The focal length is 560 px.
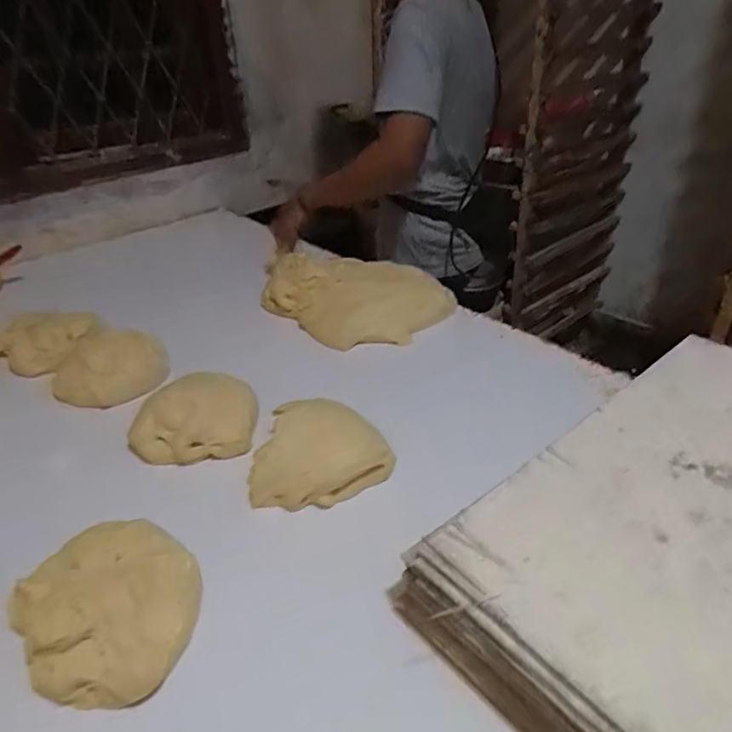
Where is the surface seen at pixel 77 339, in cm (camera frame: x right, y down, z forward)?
(-53.3, -4.9, 103.2)

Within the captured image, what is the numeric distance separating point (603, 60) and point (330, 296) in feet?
5.262

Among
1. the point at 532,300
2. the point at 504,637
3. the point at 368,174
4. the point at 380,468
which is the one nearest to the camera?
the point at 504,637

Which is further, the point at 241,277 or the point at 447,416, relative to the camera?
the point at 241,277

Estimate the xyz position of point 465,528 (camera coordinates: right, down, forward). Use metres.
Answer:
(0.099, 0.162, 0.556)

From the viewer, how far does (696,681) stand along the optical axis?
0.427 m

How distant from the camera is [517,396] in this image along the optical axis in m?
1.041

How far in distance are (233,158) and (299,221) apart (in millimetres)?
764

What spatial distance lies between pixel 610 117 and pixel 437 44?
4.222ft

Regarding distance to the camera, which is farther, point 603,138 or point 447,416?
point 603,138

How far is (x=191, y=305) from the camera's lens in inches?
66.30

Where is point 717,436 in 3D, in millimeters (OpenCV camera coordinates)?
(405, 81, 645)

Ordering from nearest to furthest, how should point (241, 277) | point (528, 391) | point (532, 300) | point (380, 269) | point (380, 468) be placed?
point (380, 468) → point (528, 391) → point (380, 269) → point (241, 277) → point (532, 300)

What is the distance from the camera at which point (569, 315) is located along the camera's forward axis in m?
2.417

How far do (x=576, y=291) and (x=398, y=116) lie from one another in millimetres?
1442

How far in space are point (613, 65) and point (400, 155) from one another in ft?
4.116

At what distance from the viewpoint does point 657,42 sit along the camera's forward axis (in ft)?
6.323

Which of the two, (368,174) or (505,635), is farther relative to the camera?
(368,174)

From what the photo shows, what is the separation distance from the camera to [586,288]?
2383 mm

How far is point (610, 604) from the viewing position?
48.3 centimetres

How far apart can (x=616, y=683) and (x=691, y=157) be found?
2185mm

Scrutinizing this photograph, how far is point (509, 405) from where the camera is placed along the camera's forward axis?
1057 mm

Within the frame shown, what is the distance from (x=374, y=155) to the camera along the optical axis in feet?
4.001
